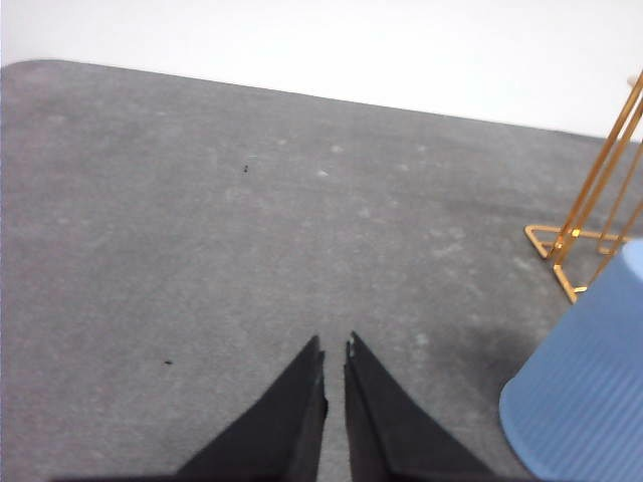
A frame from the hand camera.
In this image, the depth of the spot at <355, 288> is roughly 33 centimeters.
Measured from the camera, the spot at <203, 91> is 64 centimeters away.
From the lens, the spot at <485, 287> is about 35 centimeters away.
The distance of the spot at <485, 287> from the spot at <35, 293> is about 31 centimeters.
